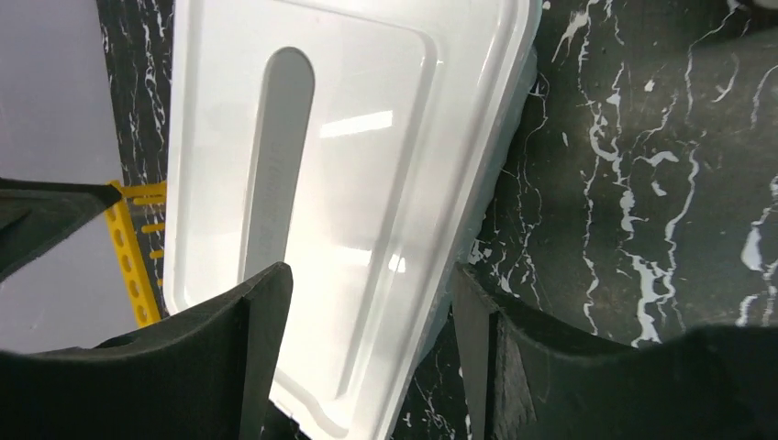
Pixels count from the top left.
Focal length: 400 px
Q: Is the white lid at (416, 60) sitting left or right of the fingertips?
A) right
B) left
A: A)
Q: how much further does the gripper need to advance to be level with the white lid at (416, 60)
A) 1.9cm
B) 8.0cm
C) 3.9cm
A: B)
